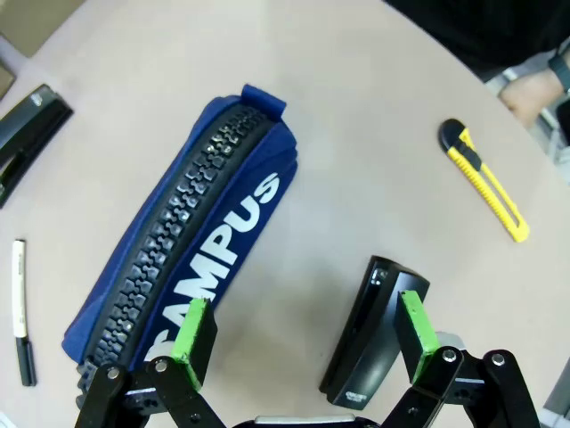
Operator: Given 0.1 meters, is the surface at <355, 185> nearer the camera than that?
(A) No
(B) Yes
Robot: A
Operator: The surface at <156, 67> is how far from the camera?
(A) 0.375 meters
(B) 0.169 meters
(C) 0.252 meters
Robot: C
Operator: What is the distance between the camera and the yellow utility knife at pixel <484, 184>?
(A) 0.157 meters
(B) 0.269 meters
(C) 0.461 meters
Robot: B
Operator: Find the depth of the surface at <268, 189>.
(A) 0.227 meters
(B) 0.324 meters
Robot: A
Operator: For this image, determine the depth of the surface at <55, 362>.
(A) 0.139 meters
(B) 0.335 meters
(C) 0.089 meters
(D) 0.216 meters
Robot: D
